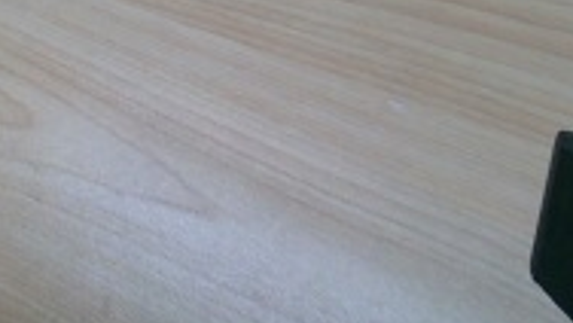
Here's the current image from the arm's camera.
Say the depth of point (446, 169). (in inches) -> 5.9 in
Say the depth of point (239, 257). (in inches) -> 5.2 in
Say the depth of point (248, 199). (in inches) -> 5.5 in
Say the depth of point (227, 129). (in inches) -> 6.0 in
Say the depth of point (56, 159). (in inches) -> 5.6 in
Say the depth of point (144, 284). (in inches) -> 5.0 in
